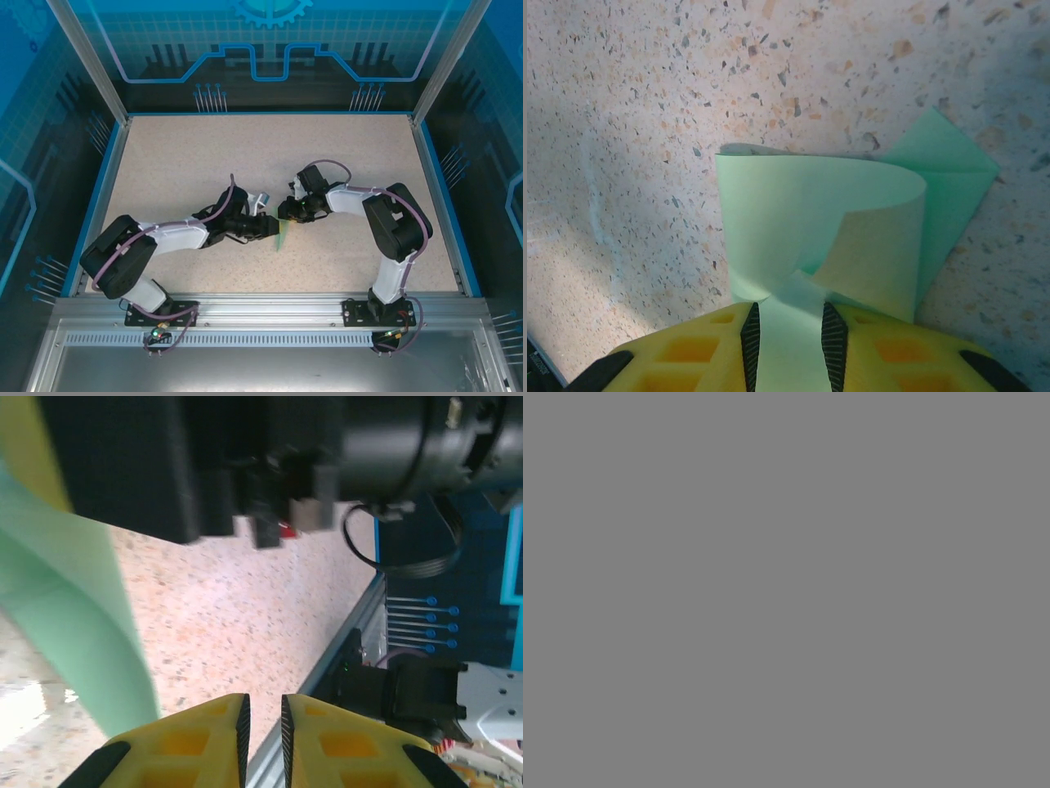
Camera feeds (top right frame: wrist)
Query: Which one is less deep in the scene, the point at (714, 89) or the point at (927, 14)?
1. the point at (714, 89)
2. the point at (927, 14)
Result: 2. the point at (927, 14)
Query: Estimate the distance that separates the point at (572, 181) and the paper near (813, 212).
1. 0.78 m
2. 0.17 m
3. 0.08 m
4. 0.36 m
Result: 2. 0.17 m
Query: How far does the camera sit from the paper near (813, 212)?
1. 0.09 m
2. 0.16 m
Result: 1. 0.09 m
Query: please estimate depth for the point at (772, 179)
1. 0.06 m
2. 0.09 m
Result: 2. 0.09 m
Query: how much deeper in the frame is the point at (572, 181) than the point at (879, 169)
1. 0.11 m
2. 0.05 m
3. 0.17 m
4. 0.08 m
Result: 1. 0.11 m
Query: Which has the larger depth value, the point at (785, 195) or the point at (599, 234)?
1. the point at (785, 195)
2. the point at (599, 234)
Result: 2. the point at (599, 234)
